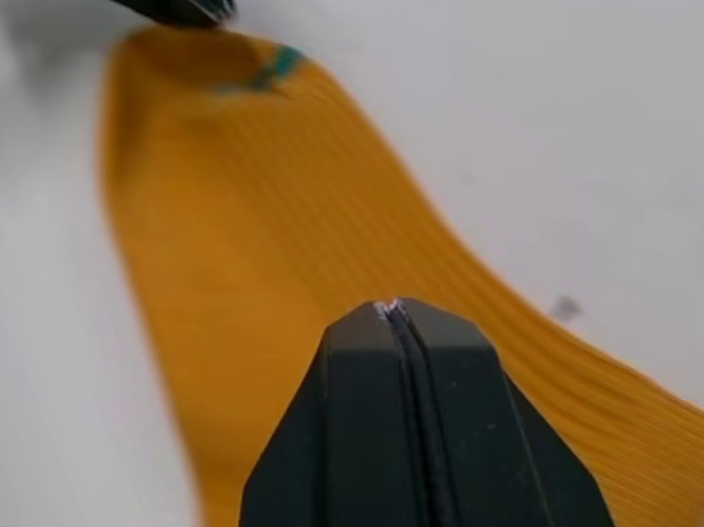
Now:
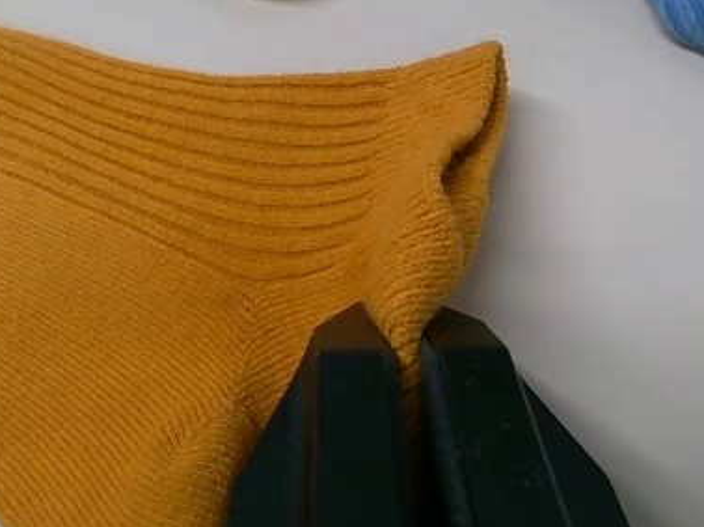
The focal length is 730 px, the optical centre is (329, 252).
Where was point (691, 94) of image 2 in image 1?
out of view
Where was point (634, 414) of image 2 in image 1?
out of view
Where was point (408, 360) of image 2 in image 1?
on the gripper
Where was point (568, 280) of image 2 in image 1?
out of view
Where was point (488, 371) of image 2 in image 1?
on the gripper
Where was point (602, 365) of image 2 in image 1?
out of view
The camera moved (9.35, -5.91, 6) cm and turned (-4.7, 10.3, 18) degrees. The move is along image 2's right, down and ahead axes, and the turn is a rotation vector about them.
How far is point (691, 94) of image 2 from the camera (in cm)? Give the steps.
In image 1: out of view, so can't triangulate
Estimated depth ≈ 12.0 cm
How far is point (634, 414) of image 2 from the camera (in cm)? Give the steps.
In image 1: out of view, so can't triangulate
Estimated depth ≈ 9.4 cm
